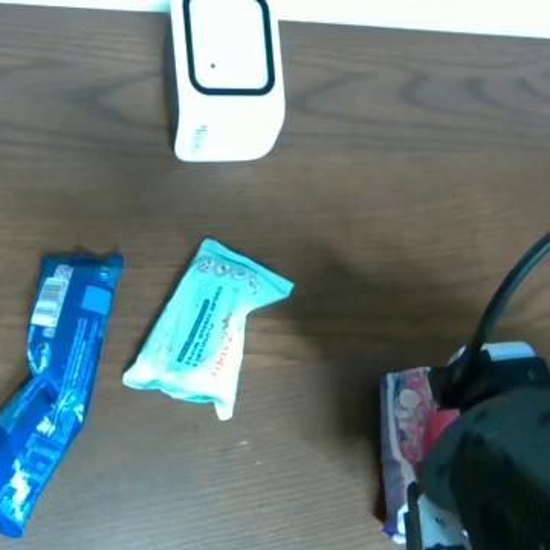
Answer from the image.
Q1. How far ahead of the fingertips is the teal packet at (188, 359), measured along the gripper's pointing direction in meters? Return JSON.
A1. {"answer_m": 0.215}

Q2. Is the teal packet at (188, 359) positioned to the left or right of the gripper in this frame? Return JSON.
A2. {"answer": "left"}

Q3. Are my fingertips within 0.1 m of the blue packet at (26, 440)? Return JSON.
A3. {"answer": false}

